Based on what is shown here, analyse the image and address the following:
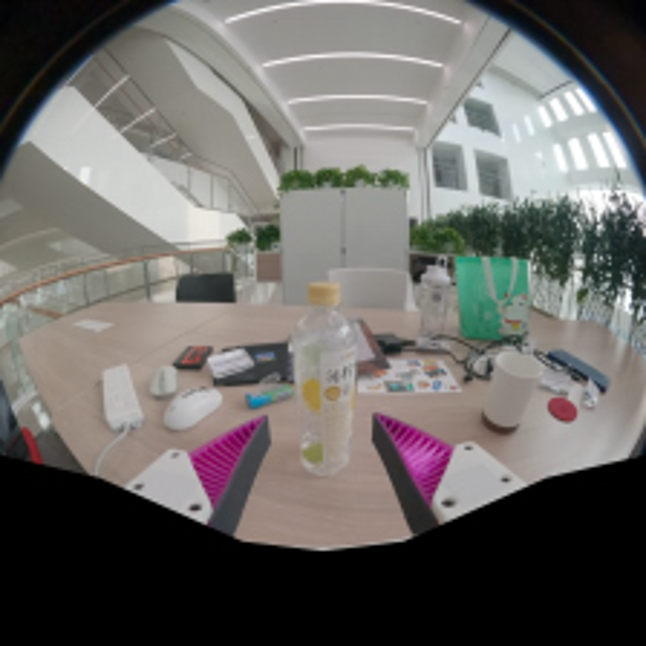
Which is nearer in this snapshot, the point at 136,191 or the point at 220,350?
the point at 220,350

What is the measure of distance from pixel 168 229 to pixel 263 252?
175.5cm

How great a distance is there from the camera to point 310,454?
0.841 feet

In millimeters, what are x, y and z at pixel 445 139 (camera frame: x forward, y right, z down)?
(6039, 4136, -6151)

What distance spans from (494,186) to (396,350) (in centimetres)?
903.7

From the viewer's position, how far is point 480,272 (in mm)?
619

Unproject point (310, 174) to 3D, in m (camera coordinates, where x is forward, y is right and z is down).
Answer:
(2.911, -0.174, -1.931)

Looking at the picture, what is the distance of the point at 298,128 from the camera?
6637 mm

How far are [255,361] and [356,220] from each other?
9.228 ft

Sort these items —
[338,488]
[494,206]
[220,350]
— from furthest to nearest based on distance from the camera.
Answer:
1. [494,206]
2. [220,350]
3. [338,488]

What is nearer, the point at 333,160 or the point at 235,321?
the point at 235,321

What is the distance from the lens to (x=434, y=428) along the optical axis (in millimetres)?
337

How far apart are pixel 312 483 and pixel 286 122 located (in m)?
8.568

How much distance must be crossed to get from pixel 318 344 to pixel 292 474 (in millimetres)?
180

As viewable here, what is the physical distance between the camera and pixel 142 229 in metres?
2.811

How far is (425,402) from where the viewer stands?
40.8 centimetres

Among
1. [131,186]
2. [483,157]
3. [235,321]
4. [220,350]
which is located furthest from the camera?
[483,157]

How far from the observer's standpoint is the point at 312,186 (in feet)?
9.755

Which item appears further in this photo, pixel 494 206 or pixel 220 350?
pixel 494 206

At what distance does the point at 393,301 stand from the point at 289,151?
9.194 metres

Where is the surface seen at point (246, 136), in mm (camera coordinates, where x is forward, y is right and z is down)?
(4990, -1988, -4786)

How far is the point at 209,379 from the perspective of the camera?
497mm

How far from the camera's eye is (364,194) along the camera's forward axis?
2.847m
